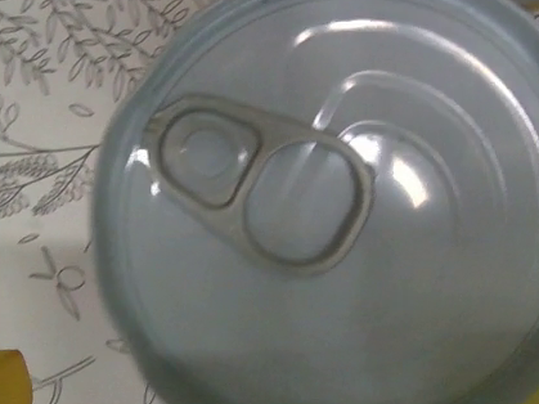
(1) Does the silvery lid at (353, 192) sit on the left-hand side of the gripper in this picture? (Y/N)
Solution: N
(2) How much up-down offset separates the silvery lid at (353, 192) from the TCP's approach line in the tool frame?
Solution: I'd say 0.040 m up.
